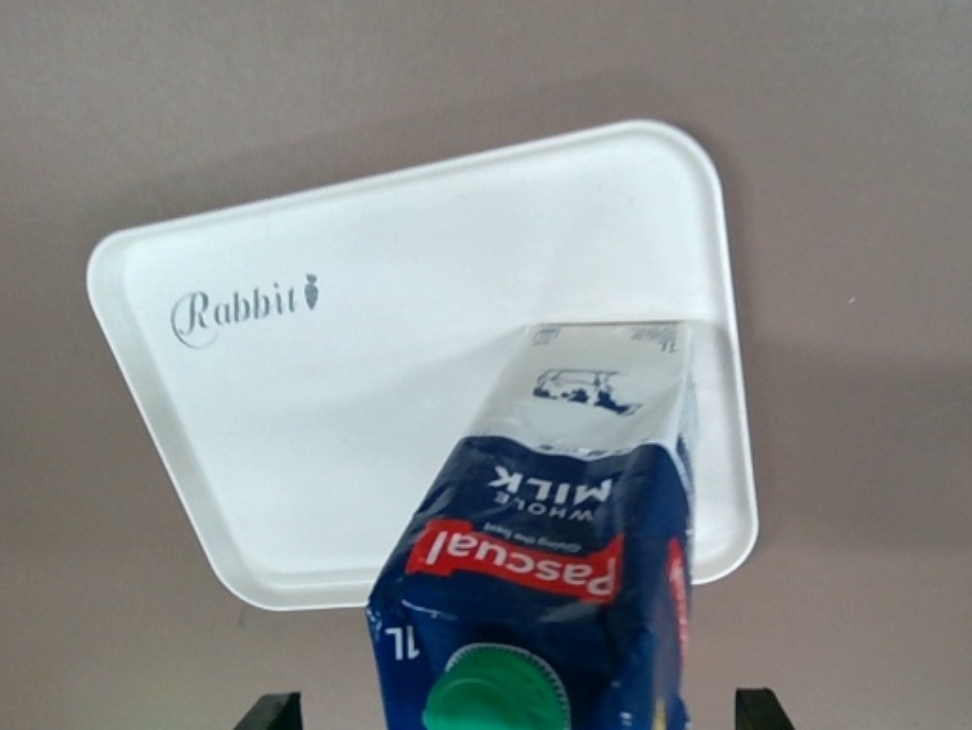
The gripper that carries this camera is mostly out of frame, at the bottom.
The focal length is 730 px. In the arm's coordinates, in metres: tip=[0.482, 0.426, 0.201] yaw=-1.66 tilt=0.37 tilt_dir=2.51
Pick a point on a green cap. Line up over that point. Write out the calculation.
Green cap: at (498, 725)
Where the gripper would land: (520, 702)
Gap right in the image ≈ -0.002 m
Gap up in the image ≈ 0.006 m, after correcting for the viewing angle (in raw pixels, the point is below the landing spot)
Image right, in the arm's axes = (cos(yaw), sin(yaw)) = (cos(-1.66), sin(-1.66)) = (-0.089, -0.996)
Image up, in the arm's axes = (-sin(yaw), cos(yaw)) = (0.996, -0.089)
Move = gap right · image right + gap up · image up = -0.002 · (-0.089, -0.996) + 0.006 · (0.996, -0.089) = (0.006, 0.001) m
New position = tip + move = (0.482, 0.426) + (0.006, 0.001) = (0.488, 0.427) m
Distance to move = √(0.006² + 0.001²) = 0.006 m
Lined up already (within 0.02 m)? 0.006 < 0.02, so yes
